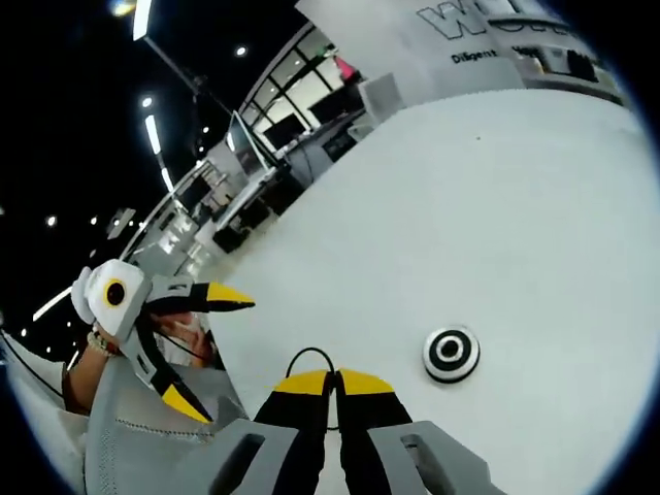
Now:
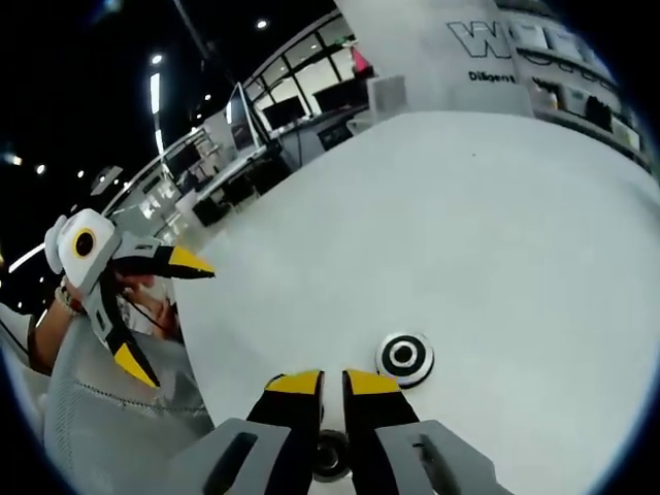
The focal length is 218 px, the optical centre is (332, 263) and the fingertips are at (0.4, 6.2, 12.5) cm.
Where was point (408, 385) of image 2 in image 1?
[456, 378]
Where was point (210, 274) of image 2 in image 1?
[251, 304]
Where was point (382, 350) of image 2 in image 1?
[428, 347]
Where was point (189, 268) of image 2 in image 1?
[228, 302]
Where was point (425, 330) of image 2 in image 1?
[468, 322]
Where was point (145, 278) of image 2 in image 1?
[182, 316]
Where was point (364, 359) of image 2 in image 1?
[411, 359]
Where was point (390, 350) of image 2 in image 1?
[436, 346]
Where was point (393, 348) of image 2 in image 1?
[439, 344]
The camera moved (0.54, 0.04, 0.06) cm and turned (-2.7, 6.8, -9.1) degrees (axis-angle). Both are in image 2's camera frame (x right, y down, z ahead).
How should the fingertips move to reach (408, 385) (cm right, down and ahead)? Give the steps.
In image 1: (456, 378)
Lens distortion: too large to triangulate
Depth ≈ 12.5 cm
Right of the camera ≈ 5.2 cm
Down from the camera ≈ 8.3 cm
Offset = (right, down, depth) - fingertips = (5.2, 8.3, 12.5) - (0.4, 6.2, 12.5) = (4.8, 2.1, 0.0) cm
Between the fingers? no
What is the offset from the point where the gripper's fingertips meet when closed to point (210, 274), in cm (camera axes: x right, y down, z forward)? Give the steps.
In image 1: (251, 304)
Lens distortion: too large to triangulate
Depth ≈ 17.3 cm
Right of the camera ≈ -10.9 cm
Down from the camera ≈ 1.0 cm
Offset = (right, down, depth) - fingertips = (-10.9, 1.0, 17.3) - (0.4, 6.2, 12.5) = (-11.3, -5.2, 4.8) cm
Between the fingers? no
